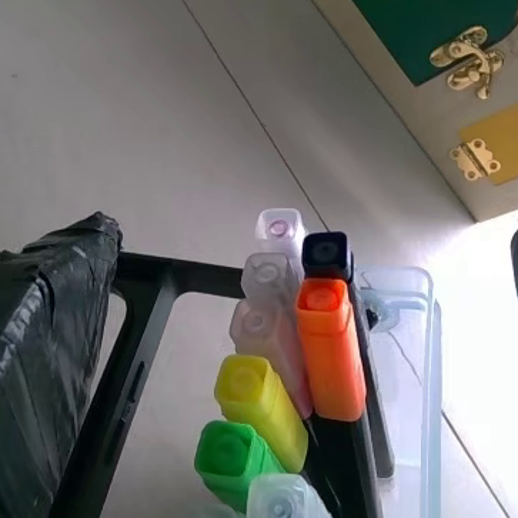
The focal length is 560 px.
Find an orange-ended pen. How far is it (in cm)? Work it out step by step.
Position in the image: (327, 334)
Edge pixels: (318, 278), (342, 419)
Size in pixels = sqrt((342 - 318)**2 + (419 - 278)**2) = 143 px
True size ~ 2.8 cm
Depth = focal length * true size / size in pixels = 560 * 2.8 / 143 = 11.0 cm
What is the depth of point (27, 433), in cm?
6.5
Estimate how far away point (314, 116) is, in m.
0.28
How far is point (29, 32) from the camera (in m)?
0.17
